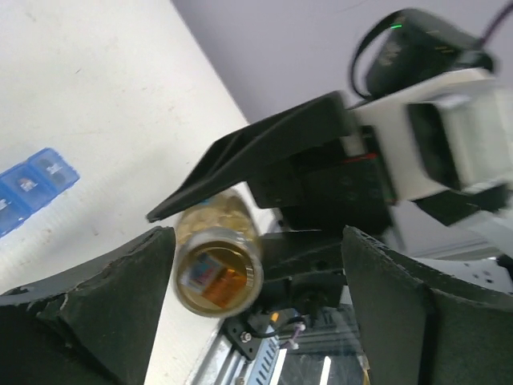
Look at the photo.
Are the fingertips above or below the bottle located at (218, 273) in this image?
Above

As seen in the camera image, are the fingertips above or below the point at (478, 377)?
Above

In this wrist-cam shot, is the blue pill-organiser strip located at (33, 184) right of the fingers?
No

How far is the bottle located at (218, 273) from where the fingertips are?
2.6 cm

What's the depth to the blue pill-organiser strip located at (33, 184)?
26.9 cm

